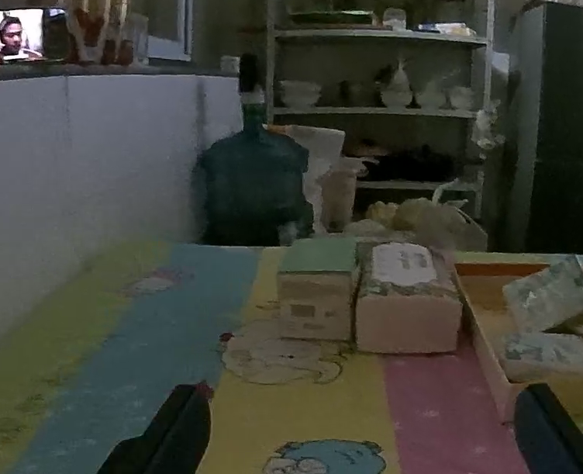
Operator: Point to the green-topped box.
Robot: (315, 287)
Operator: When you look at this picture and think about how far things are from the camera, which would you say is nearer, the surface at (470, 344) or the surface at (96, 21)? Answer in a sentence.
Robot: Comparing how far the surface at (470, 344) and the surface at (96, 21) are from the camera, the nearer is the surface at (470, 344).
